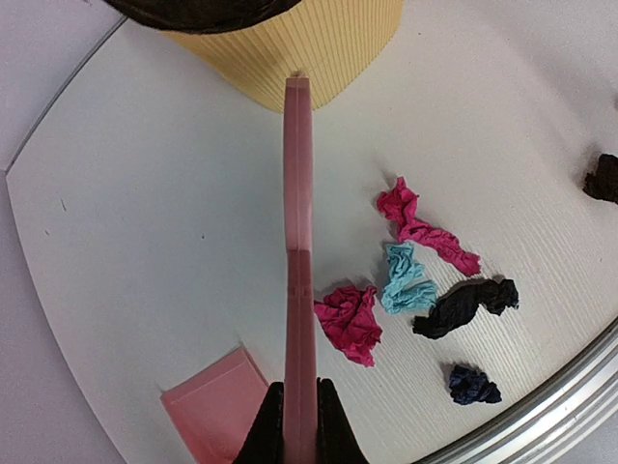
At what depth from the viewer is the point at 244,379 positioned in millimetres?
320

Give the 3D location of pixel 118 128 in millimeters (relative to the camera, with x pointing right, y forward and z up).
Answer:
(-243, 381, 131)

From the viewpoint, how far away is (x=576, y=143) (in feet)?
0.803

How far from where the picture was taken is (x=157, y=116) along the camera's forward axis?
36.3cm

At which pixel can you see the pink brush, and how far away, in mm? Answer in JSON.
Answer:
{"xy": [298, 193], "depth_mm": 112}

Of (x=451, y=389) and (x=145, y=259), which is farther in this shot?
(x=145, y=259)

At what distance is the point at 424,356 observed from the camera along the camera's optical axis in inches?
11.02

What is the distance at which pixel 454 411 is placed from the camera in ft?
0.880

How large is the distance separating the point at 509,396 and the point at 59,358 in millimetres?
618

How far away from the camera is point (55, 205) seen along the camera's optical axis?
1.353ft

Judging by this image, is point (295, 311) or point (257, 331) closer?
point (295, 311)

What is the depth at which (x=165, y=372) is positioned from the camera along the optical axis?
35.0 cm

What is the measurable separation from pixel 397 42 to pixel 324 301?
27.0 cm

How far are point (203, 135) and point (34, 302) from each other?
16.37 inches

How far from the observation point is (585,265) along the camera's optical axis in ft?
0.787

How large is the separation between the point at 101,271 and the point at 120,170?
13.4cm

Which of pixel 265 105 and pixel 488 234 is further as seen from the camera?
pixel 265 105

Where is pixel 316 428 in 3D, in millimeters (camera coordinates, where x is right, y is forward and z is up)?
(4, 67, -47)
